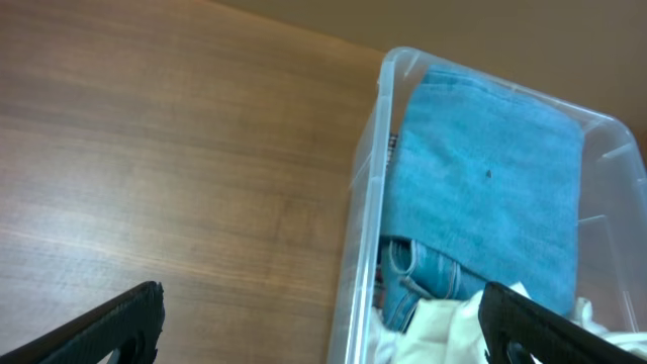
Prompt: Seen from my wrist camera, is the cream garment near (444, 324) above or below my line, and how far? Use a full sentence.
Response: The gripper-frame vertical offset from the gripper line to the cream garment near (444, 324) comes out to 11.5 cm down.

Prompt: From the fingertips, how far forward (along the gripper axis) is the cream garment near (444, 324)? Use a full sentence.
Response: To be level with the cream garment near (444, 324), the gripper must still advance 9.0 cm.

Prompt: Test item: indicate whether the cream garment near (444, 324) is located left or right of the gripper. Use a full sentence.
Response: To line up with the cream garment near (444, 324), the gripper must shift right.

